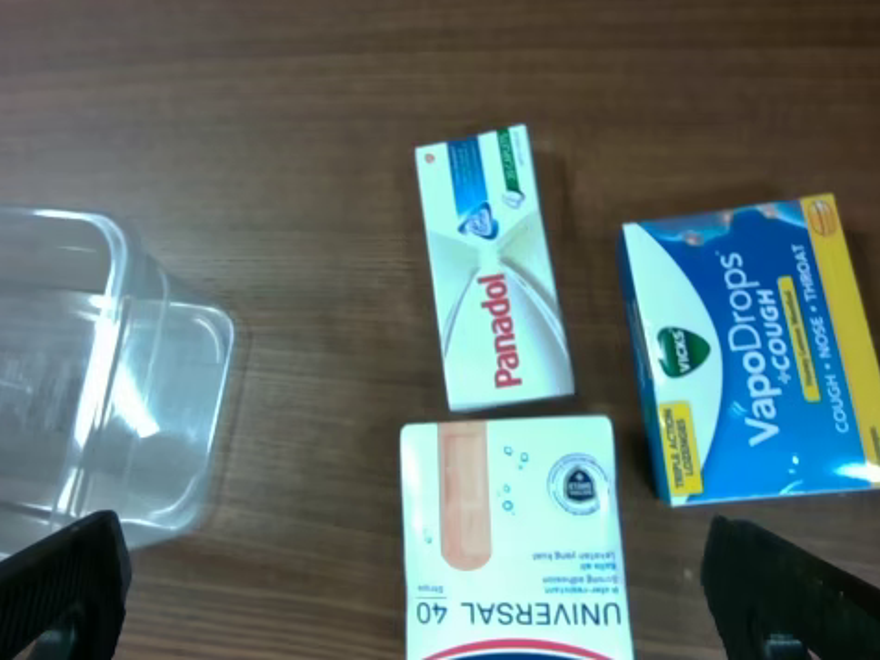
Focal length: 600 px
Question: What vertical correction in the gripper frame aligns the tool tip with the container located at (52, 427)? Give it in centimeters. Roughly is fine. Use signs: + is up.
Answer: -10

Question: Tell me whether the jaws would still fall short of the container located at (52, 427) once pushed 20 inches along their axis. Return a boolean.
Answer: False

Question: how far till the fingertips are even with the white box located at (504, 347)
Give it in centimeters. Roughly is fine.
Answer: 15

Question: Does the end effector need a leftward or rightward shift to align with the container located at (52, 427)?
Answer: left

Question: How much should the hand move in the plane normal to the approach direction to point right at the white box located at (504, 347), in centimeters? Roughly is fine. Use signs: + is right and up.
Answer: 3, -4

